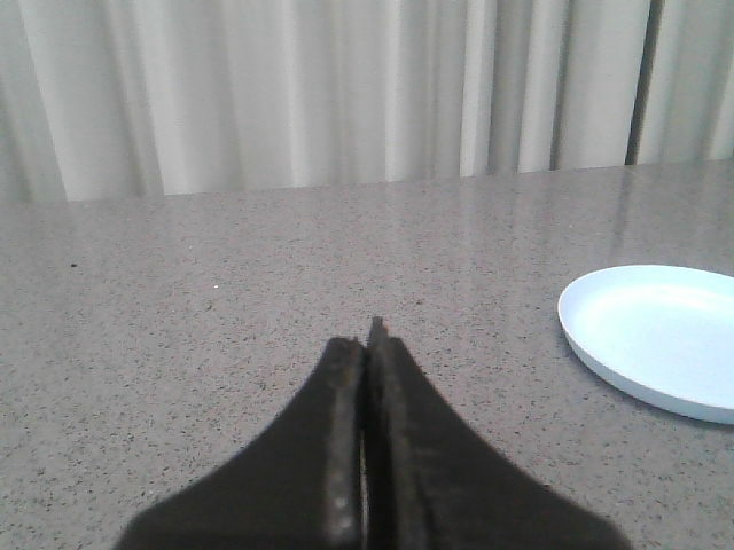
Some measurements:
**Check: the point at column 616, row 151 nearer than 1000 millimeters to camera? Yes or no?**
yes

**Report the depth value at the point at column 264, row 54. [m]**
0.711 meters from the camera.

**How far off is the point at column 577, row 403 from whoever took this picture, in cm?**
36.2 centimeters from the camera.

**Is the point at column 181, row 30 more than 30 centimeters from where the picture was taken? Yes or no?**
yes

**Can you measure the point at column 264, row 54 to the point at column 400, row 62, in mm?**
The distance is about 173 millimeters.

